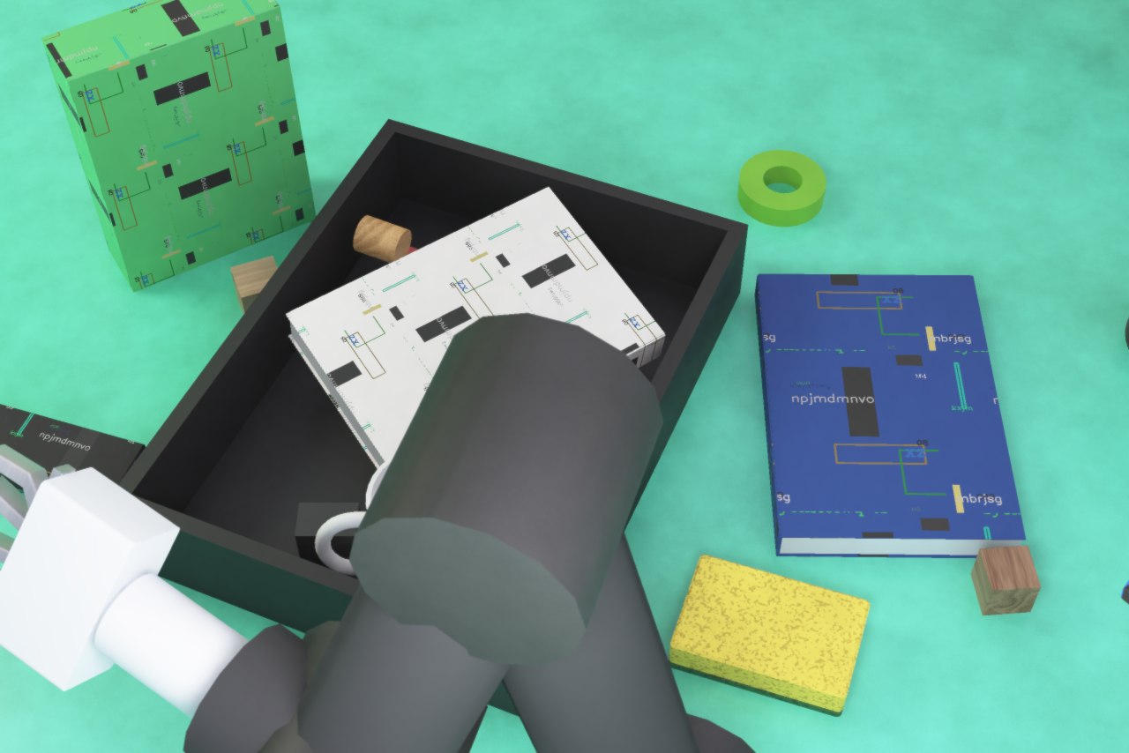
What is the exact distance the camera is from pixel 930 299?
4.000ft

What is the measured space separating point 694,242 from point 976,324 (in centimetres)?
21.9

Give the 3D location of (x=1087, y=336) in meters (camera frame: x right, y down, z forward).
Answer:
(0.398, -0.031, 1.227)

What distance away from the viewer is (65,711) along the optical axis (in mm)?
1030

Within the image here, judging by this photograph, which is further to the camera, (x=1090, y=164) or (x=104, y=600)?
(x=1090, y=164)

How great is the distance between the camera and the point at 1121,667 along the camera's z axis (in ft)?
3.435

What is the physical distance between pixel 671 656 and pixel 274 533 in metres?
0.288

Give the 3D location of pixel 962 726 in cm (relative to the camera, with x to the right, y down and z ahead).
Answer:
(25.2, 22.2, 102.1)

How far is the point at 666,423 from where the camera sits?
44.77 inches

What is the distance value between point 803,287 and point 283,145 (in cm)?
41.2

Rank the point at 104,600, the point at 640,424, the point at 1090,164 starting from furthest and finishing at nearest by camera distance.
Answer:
1. the point at 1090,164
2. the point at 104,600
3. the point at 640,424

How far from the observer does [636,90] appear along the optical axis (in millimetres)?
1408

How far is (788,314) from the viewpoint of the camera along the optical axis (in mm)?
1210

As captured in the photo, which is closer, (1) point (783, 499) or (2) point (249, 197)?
(1) point (783, 499)

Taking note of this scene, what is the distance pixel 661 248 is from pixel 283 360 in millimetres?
299

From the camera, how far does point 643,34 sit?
145.6 centimetres

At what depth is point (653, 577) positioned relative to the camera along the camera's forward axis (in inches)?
42.97
